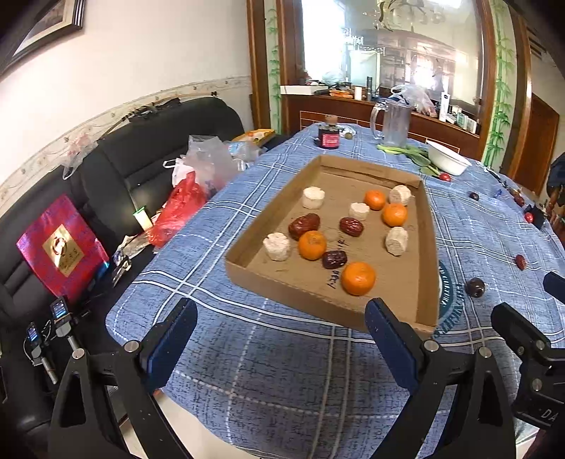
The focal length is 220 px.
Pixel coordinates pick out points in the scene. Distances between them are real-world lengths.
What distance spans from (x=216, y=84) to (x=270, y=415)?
68.35 inches

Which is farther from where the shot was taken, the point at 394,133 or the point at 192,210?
the point at 192,210

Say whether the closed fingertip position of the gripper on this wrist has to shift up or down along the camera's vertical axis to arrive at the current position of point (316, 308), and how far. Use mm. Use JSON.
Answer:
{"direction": "down", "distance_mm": 26}

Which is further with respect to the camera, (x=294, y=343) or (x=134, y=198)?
(x=134, y=198)

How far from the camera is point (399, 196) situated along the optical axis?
0.30 metres

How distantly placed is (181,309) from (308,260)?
0.560 feet

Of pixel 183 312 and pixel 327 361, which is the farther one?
pixel 327 361

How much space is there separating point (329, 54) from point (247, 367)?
13.081 feet

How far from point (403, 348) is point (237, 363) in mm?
131

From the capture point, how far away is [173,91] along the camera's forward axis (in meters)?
1.01

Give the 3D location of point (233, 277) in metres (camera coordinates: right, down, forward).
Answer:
(-0.048, 0.039, 0.209)

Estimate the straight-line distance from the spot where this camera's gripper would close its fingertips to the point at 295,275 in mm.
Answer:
98

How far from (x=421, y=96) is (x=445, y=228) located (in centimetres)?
98.9

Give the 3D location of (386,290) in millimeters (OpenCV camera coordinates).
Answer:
(111, 55, 205)

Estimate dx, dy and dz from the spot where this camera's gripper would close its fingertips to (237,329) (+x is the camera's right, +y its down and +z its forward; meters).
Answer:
(-0.038, 0.045, 0.045)

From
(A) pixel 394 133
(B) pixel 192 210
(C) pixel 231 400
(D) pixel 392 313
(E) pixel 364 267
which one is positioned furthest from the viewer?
(B) pixel 192 210

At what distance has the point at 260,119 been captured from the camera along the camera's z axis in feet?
4.76

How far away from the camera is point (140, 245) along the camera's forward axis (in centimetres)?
72.6

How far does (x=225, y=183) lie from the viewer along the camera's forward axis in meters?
0.82

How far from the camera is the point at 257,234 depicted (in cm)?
25.1

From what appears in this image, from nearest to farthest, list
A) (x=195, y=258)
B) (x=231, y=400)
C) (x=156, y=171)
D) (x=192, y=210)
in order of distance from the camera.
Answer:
(x=231, y=400)
(x=195, y=258)
(x=192, y=210)
(x=156, y=171)

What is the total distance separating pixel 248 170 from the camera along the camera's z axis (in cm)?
41.3

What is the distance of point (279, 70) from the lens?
3.593 feet

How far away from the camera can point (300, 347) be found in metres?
0.17

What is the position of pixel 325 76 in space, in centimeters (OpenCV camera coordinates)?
(29.1, -107.1, 112.7)

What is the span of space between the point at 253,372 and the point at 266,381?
1.3 cm

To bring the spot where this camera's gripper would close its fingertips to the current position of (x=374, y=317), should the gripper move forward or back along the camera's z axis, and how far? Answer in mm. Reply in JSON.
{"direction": "back", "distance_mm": 35}
